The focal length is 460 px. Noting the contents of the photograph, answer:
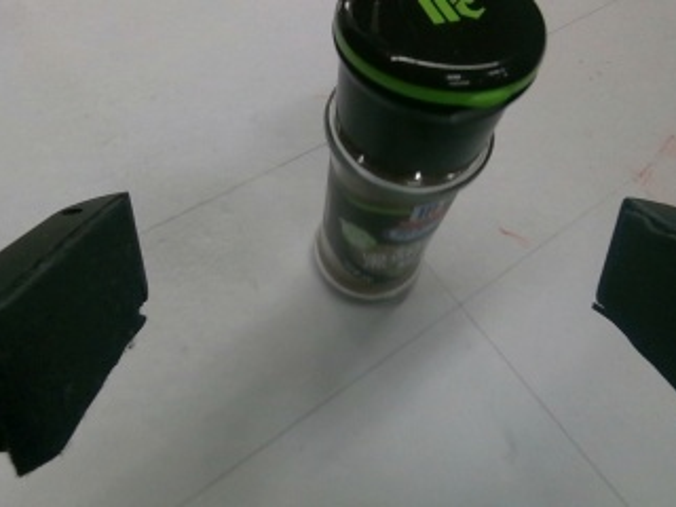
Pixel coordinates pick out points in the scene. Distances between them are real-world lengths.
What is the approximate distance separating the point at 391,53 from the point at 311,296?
0.10 m

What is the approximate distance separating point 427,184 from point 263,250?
0.288 ft

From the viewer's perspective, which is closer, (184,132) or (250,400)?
(250,400)

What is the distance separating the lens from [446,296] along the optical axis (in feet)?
0.58

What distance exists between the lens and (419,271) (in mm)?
174

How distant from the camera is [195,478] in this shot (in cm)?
14.2

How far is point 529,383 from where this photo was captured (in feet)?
0.54

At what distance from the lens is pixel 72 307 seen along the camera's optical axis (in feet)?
0.22

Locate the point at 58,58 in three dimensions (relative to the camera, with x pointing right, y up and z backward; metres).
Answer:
(-0.133, 0.093, -0.218)

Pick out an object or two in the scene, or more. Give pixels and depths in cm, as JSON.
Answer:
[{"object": "spice jar", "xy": [404, 178], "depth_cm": 10.9}]

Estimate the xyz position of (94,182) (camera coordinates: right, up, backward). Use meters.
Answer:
(-0.100, 0.029, -0.188)

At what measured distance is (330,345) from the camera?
0.16 m

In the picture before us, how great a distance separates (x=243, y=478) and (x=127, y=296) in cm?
8.8

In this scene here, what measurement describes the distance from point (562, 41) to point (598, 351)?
0.18 meters

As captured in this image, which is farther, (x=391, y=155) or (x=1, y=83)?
(x=1, y=83)

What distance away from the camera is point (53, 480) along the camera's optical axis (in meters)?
0.14

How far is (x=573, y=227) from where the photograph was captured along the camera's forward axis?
7.73 inches

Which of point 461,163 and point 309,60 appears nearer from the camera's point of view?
point 461,163
